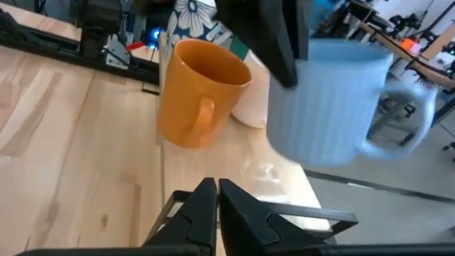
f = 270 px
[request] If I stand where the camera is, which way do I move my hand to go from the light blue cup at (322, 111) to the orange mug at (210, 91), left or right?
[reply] Left.
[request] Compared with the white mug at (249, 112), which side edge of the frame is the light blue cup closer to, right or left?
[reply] Right.
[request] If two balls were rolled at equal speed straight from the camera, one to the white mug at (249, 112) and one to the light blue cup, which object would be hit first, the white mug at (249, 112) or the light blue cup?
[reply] The light blue cup.
